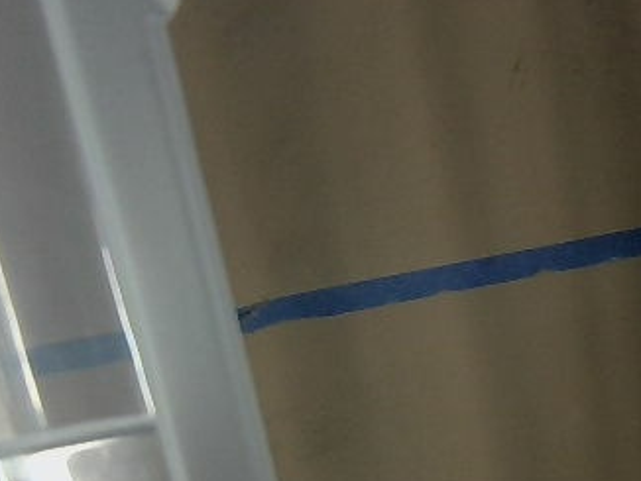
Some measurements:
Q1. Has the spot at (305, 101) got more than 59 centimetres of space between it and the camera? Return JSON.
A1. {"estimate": false}

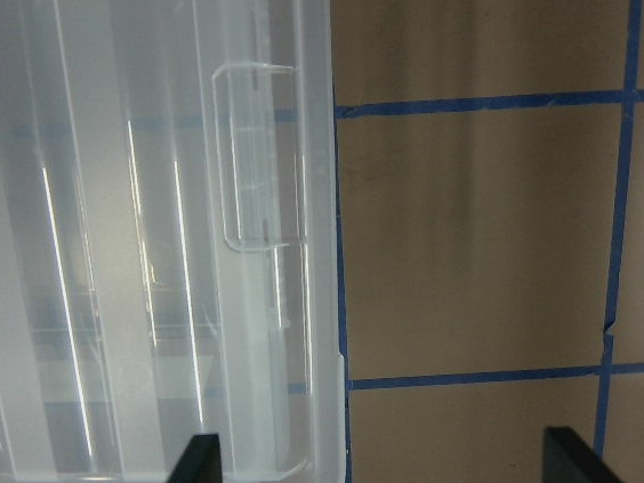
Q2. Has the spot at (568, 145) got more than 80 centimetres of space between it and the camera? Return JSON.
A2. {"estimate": false}

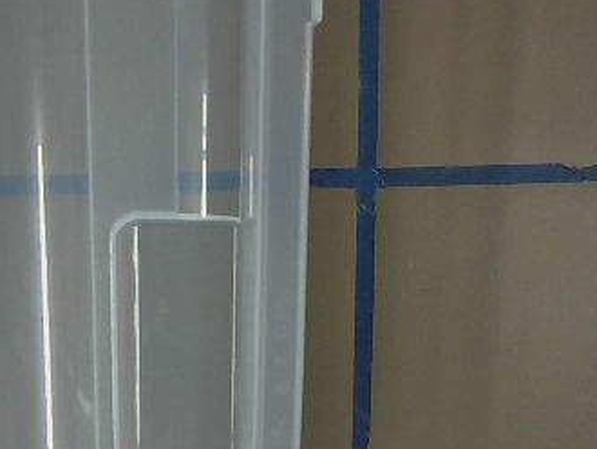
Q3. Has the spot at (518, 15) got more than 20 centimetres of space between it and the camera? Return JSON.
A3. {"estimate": true}

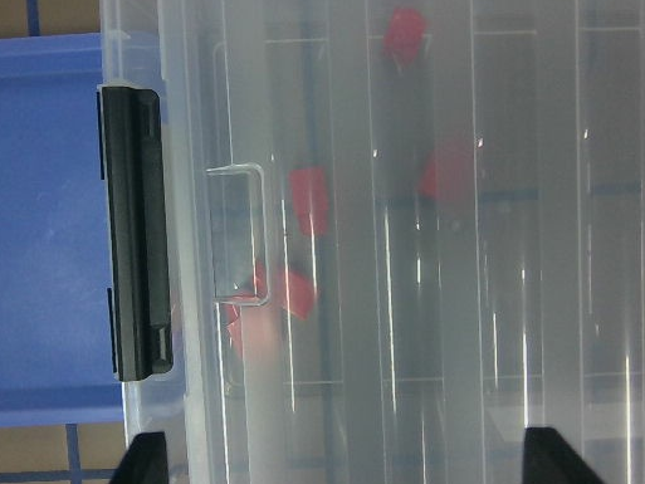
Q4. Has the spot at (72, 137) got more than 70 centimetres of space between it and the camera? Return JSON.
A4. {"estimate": false}

